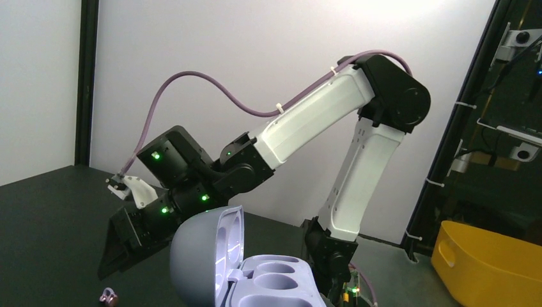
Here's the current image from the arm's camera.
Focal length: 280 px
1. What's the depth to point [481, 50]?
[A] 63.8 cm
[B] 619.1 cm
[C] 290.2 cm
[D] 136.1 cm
A
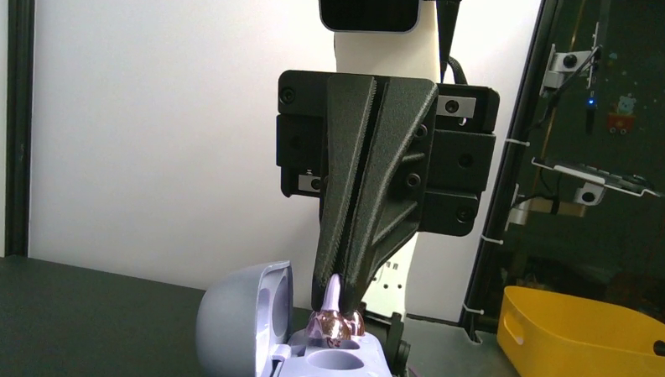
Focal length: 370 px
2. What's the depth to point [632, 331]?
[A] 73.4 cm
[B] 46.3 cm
A
